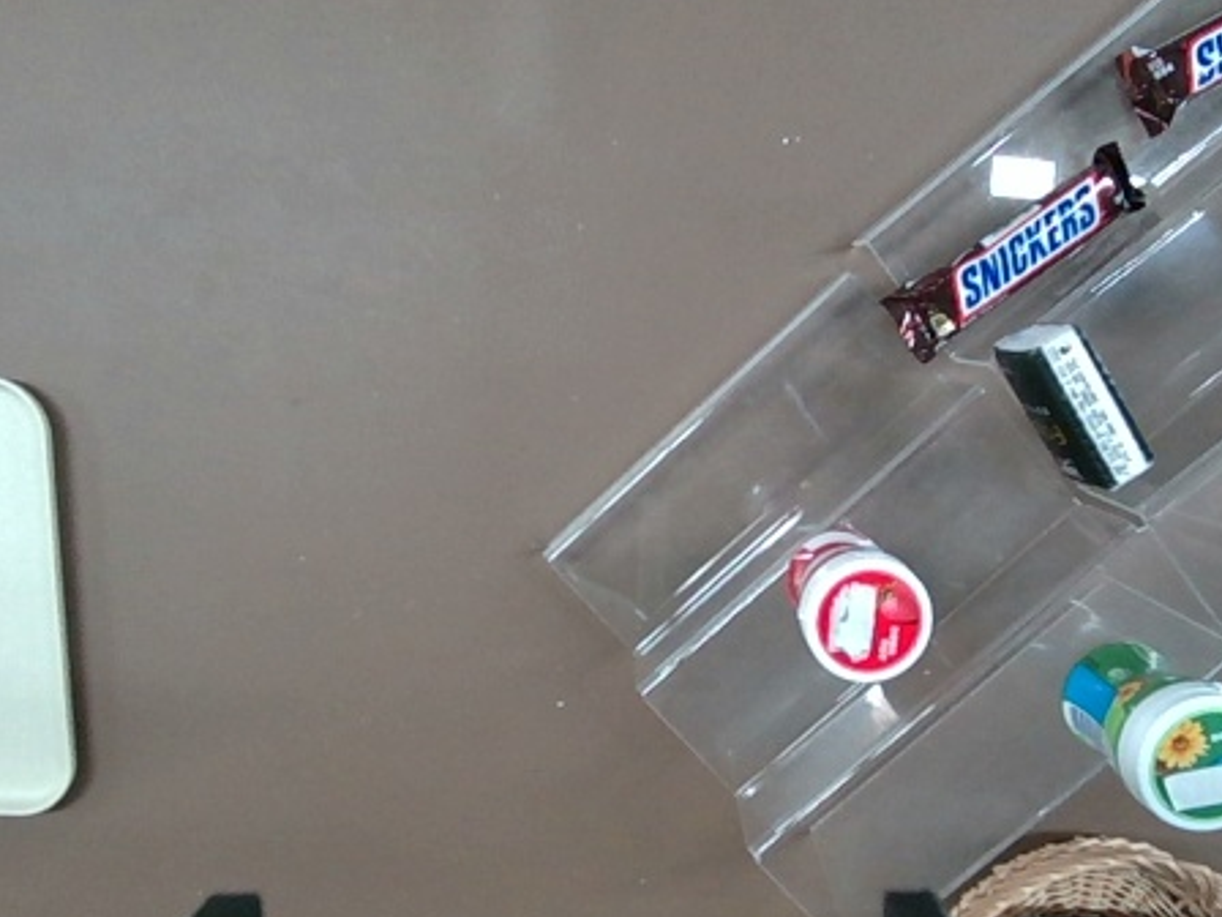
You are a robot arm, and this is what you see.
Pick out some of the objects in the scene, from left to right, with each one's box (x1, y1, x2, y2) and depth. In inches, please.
white jar with red lid: [786, 527, 933, 682]; 15.9 in
chocolate candy bar: [881, 145, 1146, 363]; 20.5 in

